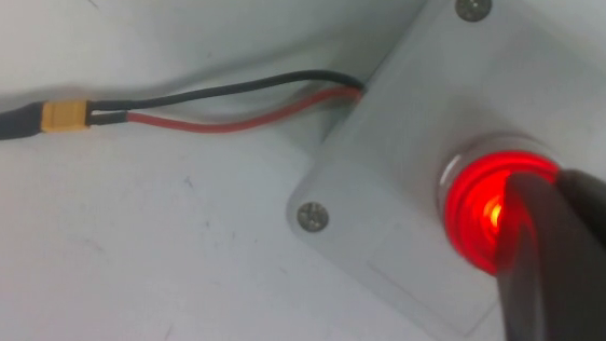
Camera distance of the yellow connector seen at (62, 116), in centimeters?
Roughly 21.8 centimeters from the viewpoint.

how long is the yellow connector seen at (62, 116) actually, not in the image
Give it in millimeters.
15 millimeters, roughly.

